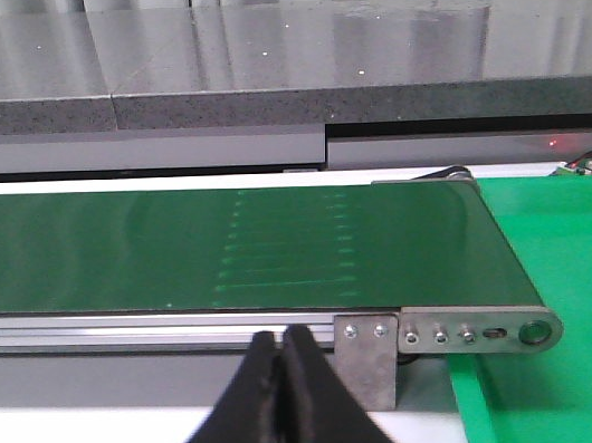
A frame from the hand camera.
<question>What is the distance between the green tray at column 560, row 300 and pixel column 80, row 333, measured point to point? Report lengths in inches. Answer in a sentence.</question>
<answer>The vector from the green tray at column 560, row 300 to pixel column 80, row 333 has a length of 12.5 inches.</answer>
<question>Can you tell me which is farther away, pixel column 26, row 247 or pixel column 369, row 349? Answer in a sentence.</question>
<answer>Between pixel column 369, row 349 and pixel column 26, row 247, the one that lies farther from the camera is pixel column 26, row 247.</answer>
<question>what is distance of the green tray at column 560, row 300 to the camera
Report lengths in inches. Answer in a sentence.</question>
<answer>The distance between the lens and the green tray at column 560, row 300 is 15.6 inches.</answer>
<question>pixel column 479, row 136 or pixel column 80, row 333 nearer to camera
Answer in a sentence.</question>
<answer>Of pixel column 479, row 136 and pixel column 80, row 333, nearest the camera position is pixel column 80, row 333.</answer>
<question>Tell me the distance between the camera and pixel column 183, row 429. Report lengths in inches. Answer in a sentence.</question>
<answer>From where the picture was taken, pixel column 183, row 429 is about 12.4 inches away.</answer>
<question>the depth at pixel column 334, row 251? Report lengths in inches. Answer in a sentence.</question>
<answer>Judging by eye, pixel column 334, row 251 is 13.4 inches from the camera.</answer>
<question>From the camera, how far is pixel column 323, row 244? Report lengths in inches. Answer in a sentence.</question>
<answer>Measured from the camera, pixel column 323, row 244 is 13.7 inches away.</answer>
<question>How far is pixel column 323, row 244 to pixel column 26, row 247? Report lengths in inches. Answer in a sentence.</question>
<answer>Taking depth into account, pixel column 323, row 244 and pixel column 26, row 247 are 7.7 inches apart.</answer>
